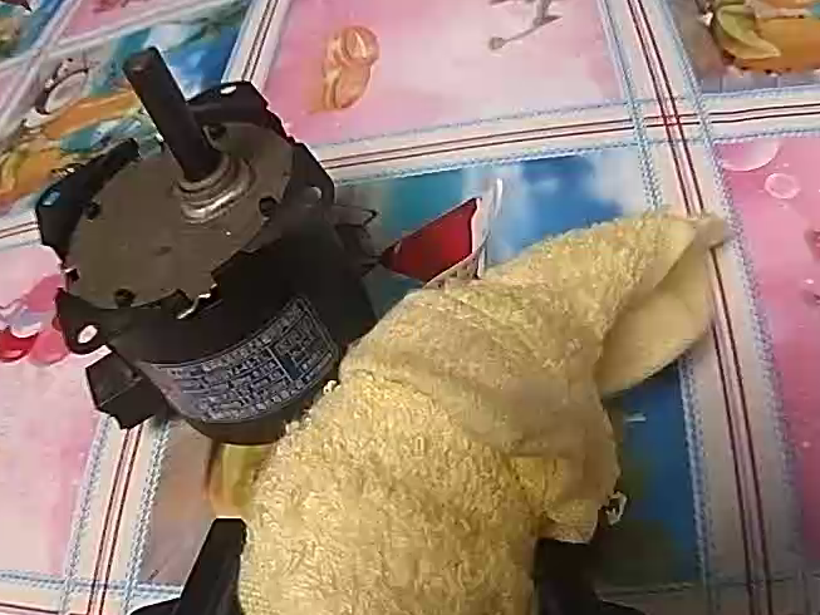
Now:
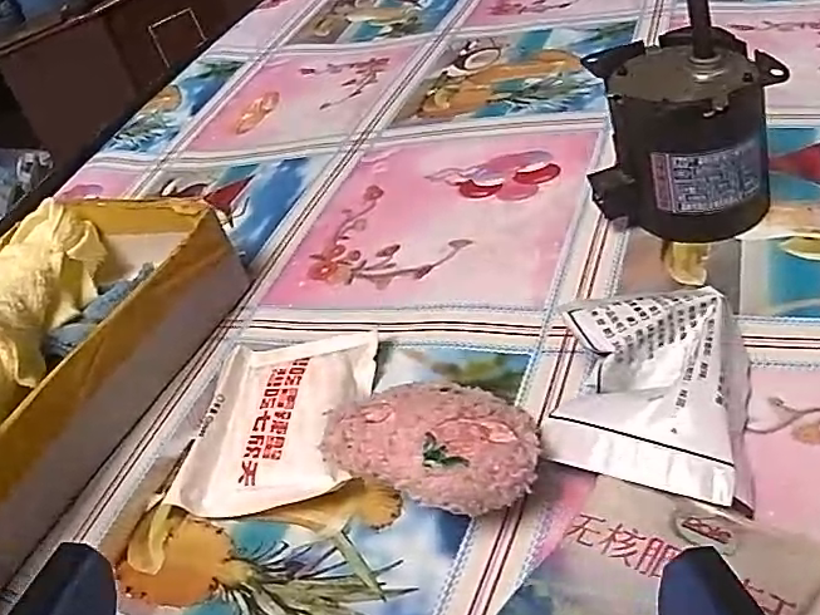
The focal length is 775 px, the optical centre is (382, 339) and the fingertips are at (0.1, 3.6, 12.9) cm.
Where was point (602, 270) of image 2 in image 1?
[130, 504]
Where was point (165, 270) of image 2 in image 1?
out of view
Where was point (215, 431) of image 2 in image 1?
out of view
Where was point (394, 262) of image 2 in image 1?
out of view
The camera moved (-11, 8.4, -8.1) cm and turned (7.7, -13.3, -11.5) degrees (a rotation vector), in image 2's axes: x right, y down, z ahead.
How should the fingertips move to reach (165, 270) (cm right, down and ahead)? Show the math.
In image 1: out of view, so can't triangulate
Depth by eye ≈ 29.7 cm
Right of the camera ≈ -8.6 cm
Down from the camera ≈ -2.7 cm
From the fingertips = (right, down, depth) - fingertips = (-8.6, -2.7, 29.7) - (0.1, 3.6, 12.9) = (-8.7, -6.3, 16.8) cm
Between the fingers? no
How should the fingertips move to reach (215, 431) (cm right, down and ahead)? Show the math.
In image 1: out of view, so can't triangulate
Depth by eye ≈ 26.5 cm
Right of the camera = (x - centre x) * depth / focal length = (215 - 382) * 26.5 / 775 = -5.7 cm
Down from the camera = (y - centre y) * depth / focal length = (431 - 339) * 26.5 / 775 = 3.1 cm
From the fingertips = (right, down, depth) - fingertips = (-5.7, 3.1, 26.5) - (0.1, 3.6, 12.9) = (-5.8, -0.5, 13.6) cm
Between the fingers? no
